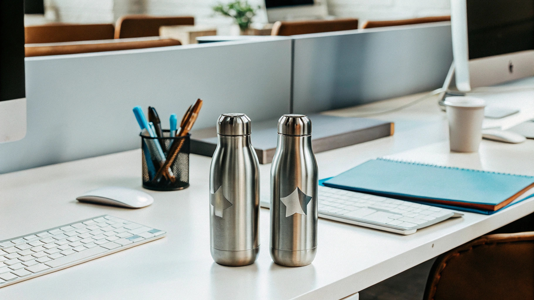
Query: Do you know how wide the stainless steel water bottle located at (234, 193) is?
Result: 5.9 centimeters
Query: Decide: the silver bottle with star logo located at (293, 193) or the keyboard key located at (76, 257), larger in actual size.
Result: the silver bottle with star logo
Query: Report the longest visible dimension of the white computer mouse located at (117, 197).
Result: 11.7 centimeters
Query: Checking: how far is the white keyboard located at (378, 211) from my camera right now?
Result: 124.2 centimeters
